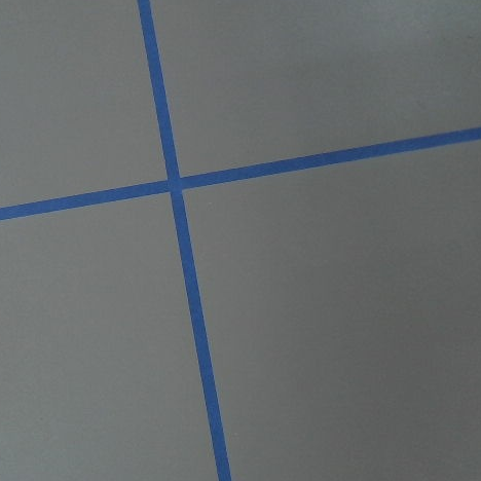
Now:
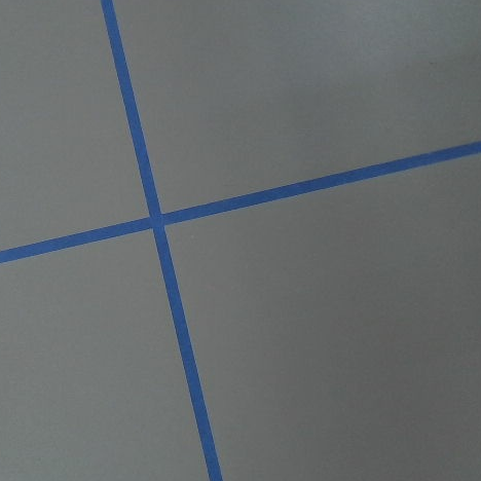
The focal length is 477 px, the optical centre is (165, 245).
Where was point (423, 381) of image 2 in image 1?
[437, 364]
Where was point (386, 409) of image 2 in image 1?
[398, 390]
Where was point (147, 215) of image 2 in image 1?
[165, 177]
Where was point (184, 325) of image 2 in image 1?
[196, 293]
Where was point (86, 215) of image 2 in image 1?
[102, 174]
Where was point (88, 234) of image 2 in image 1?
[103, 194]
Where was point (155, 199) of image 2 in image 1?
[174, 162]
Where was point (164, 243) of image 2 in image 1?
[181, 207]
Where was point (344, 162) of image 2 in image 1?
[373, 135]
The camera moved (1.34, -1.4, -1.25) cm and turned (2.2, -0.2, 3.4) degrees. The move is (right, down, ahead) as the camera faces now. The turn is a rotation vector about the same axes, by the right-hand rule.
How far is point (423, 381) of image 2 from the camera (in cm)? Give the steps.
Same point in image 1: (437, 364)
Lens distortion: small
With the camera's turn undone = (437, 364) rotated by (-2.2, 0.2, -3.4) degrees = (449, 367)
Parallax in x = 449 - 423 = 26 px
Pixels from centre = 449 - 165 = 284 px
Depth = (focal length * move right - pixels from centre * move ahead) / parallax = (477 * 1.34 - 284 * (-1.25)) / 26 = (639.18 - (-355)) / 26 = 994.18 / 26 = 38.2 cm
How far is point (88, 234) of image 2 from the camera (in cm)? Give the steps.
Same point in image 1: (103, 194)
Lens distortion: small
With the camera's turn undone = (103, 194) rotated by (-2.2, 0.2, -3.4) degrees = (103, 216)
Parallax in y = 216 - 234 = -18 px
Pixels from centre = 216 - 245 = -29 px
Depth = (focal length * move down - pixels from centre * move ahead) / parallax = (477 * (-1.4) - (-29) * (-1.25)) / (-18) = (-667.8 - 36.25) / (-18) = -704.05 / (-18) = 39.1 cm
